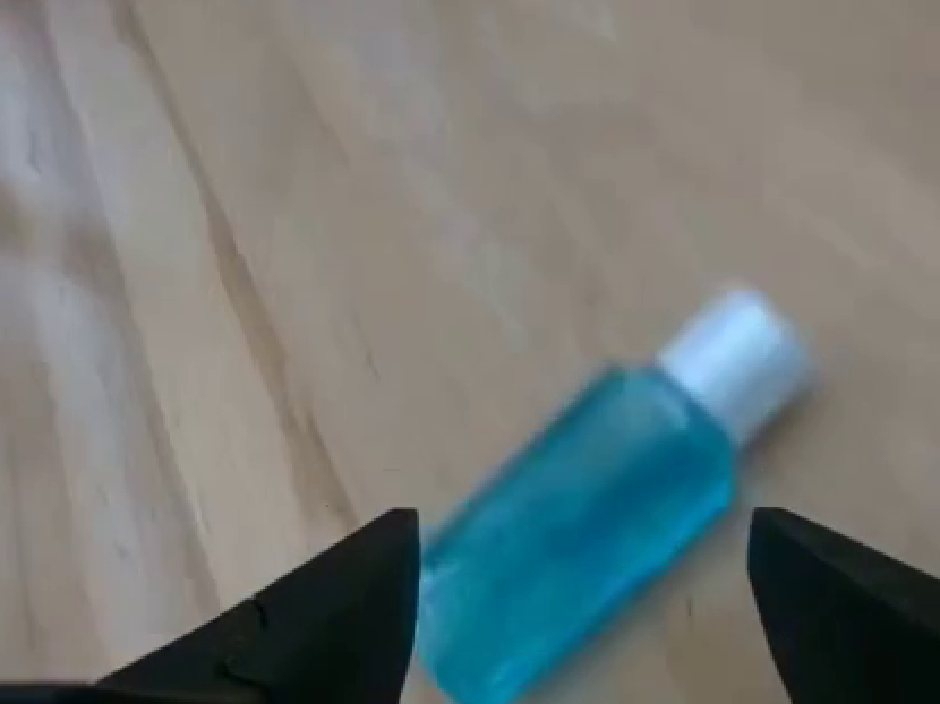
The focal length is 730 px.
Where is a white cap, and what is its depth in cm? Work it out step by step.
Pixel: (737, 358)
Endpoints: (695, 316), (785, 405)
Apparent size = √((785 - 695)² + (405 - 316)²) = 127 px
True size ≈ 2.4 cm
Distance from the camera = focal length × true size / apparent size = 730 × 2.4 / 127 = 13.8 cm
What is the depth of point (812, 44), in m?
0.162
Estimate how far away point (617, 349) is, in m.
0.162
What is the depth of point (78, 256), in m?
0.291
